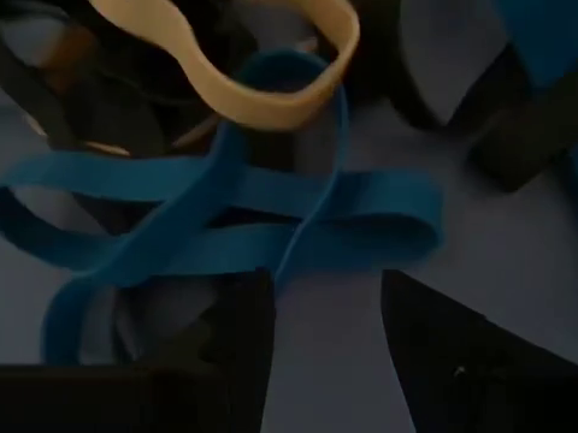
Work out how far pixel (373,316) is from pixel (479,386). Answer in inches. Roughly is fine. 3 in or so.
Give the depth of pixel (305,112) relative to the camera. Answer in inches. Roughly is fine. The camera is 4 in from pixel (305,112).
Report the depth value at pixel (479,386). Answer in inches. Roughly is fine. Around 2 in.
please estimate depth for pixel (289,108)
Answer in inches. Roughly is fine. Approximately 4 in.
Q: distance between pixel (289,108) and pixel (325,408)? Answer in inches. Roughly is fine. That's roughly 4 in.
